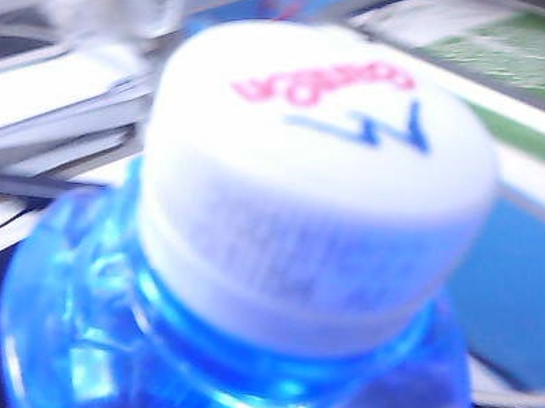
The point at (x=130, y=41) appears at a camera distance of 0.644 m.
For the point at (x=471, y=326) versus the point at (x=3, y=89), the deeper object is the point at (x=3, y=89).
The 3D distance between the point at (x=456, y=49) and the point at (x=3, y=89) comes to 0.416 m.
Between the point at (x=456, y=49) and the point at (x=140, y=107), the one lying at greater depth is the point at (x=140, y=107).
From the camera's viewpoint, the closer of the point at (x=55, y=53) and the point at (x=519, y=258) is the point at (x=519, y=258).
The actual distance between the point at (x=55, y=53) and the point at (x=130, y=41) is close to 0.077 m.
